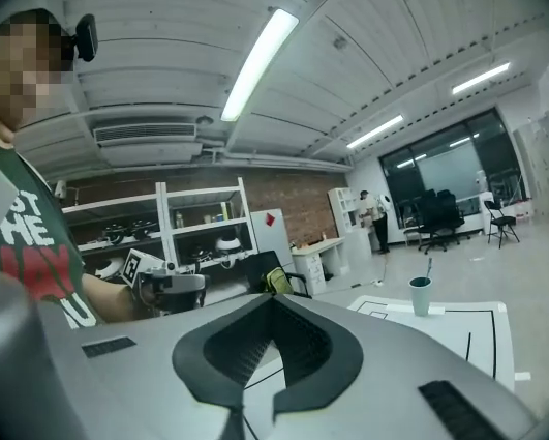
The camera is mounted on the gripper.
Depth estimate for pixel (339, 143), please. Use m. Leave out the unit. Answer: 3.48
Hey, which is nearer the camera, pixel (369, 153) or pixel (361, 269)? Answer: pixel (361, 269)
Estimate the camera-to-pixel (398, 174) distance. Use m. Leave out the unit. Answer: 3.68
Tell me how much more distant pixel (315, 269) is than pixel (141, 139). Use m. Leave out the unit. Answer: 1.25
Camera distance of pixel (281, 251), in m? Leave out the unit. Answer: 2.33
